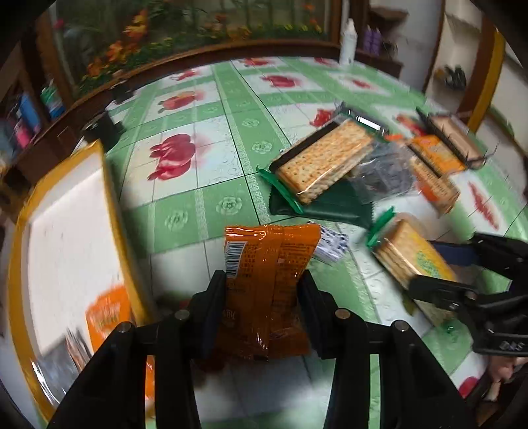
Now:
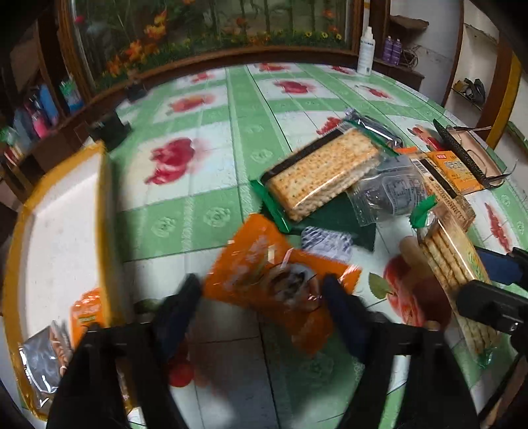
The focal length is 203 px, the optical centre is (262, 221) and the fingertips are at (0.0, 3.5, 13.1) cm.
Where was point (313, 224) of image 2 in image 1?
[320, 205]
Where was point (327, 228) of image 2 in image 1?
[332, 208]
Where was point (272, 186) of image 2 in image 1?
[282, 173]
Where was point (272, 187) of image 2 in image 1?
[282, 174]
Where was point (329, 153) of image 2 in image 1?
[330, 142]
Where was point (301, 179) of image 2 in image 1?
[308, 166]
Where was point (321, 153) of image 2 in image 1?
[322, 143]
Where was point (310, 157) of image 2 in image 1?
[313, 146]
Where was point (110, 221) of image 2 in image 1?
[121, 219]
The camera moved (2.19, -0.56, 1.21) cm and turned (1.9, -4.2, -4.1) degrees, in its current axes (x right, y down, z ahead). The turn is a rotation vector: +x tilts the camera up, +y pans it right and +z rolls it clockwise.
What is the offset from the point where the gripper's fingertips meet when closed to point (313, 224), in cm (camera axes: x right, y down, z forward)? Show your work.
Same point in image 1: (320, 205)
Lens distortion: small
Corrected for the turn = (320, 205) rotated by (-1.9, 4.2, 4.1) degrees = (337, 216)
Parallax in x = 337 - 313 = 24 px
Pixels from centre = 337 - 262 = 75 px
Depth = (focal length * move right - pixels from centre * move ahead) / parallax = (203 * 2.19 - 75 * 1.21) / 24 = (444.57 - 90.75) / 24 = 353.82 / 24 = 14.7 cm
Right of the camera = (x - centre x) * depth / focal length = (313 - 262) * 14.7 / 203 = 3.7 cm
Down from the camera = (y - centre y) * depth / focal length = (224 - 221) * 14.7 / 203 = 0.2 cm
Offset = (right, down, depth) - fingertips = (3.7, 0.2, 14.7) - (0.0, 3.5, 13.1) = (3.7, -3.3, 1.6) cm
Would the fingertips close on that exact spot? no
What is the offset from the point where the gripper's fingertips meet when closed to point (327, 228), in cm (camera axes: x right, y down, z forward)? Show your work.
Same point in image 1: (332, 208)
Lens distortion: small
Corrected for the turn = (332, 208) rotated by (-1.9, 4.2, 4.1) degrees = (350, 220)
Parallax in x = 350 - 327 = 23 px
Pixels from centre = 350 - 262 = 88 px
Depth = (focal length * move right - pixels from centre * move ahead) / parallax = (203 * 2.19 - 88 * 1.21) / 23 = (444.57 - 106.48) / 23 = 338.09 / 23 = 14.7 cm
Right of the camera ~ 4.9 cm
Down from the camera ~ 0.5 cm
Offset = (right, down, depth) - fingertips = (4.9, 0.5, 14.7) - (0.0, 3.5, 13.1) = (4.9, -3.0, 1.6) cm
Would the fingertips close on that exact spot? no
